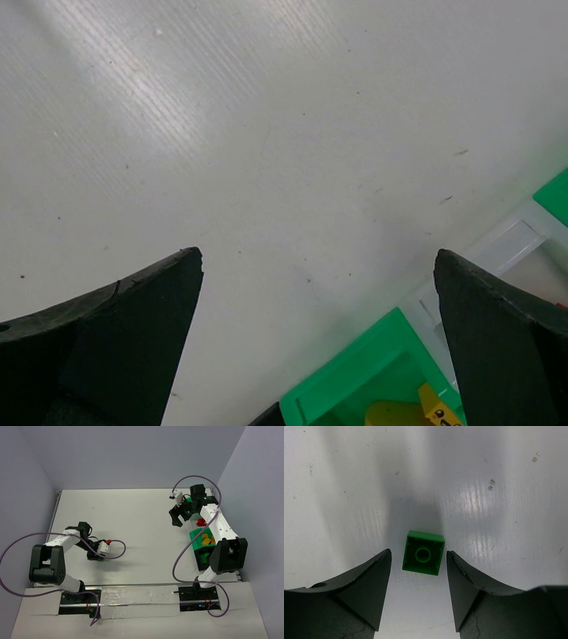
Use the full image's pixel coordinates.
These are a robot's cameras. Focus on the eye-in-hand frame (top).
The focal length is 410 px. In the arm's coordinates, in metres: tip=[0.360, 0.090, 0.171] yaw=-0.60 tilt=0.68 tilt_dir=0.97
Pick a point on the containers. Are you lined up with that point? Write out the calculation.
Containers: at (344, 388)
Going straight down, the gripper lands at: (327, 191)
Error right in the image ≈ 0.012 m
Error up in the image ≈ -0.137 m
Image right, in the arm's axes = (cos(yaw), sin(yaw)) = (cos(-0.60), sin(-0.60)) = (0.825, -0.565)
Image up, in the arm's axes = (-sin(yaw), cos(yaw)) = (0.565, 0.825)
Move = error right × image right + error up × image up = 0.012 × (0.825, -0.565) + (-0.137) × (0.565, 0.825) = (-0.068, -0.120) m
Target = tip + move = (0.360, 0.090) + (-0.068, -0.120) = (0.292, -0.030) m
Length of the move = √((-0.068)² + (-0.120)²) = 0.138 m
Lined up (within 0.02 m)? 0.138 ≥ 0.02, so no
